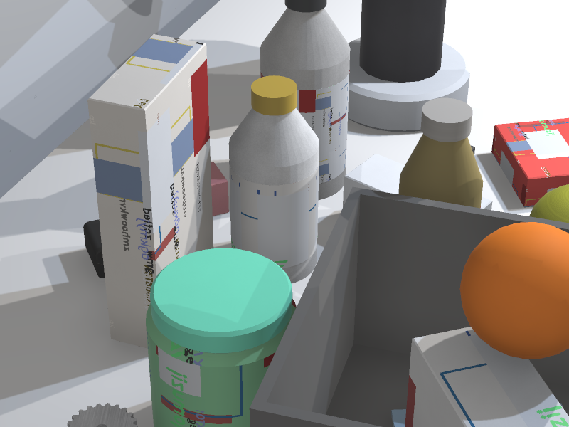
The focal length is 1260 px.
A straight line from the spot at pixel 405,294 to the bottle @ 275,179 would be 11.6 centimeters long.
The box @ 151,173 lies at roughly 74.0 centimeters from the camera.
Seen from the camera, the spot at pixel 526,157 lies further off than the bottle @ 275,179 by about 13.8 centimeters.
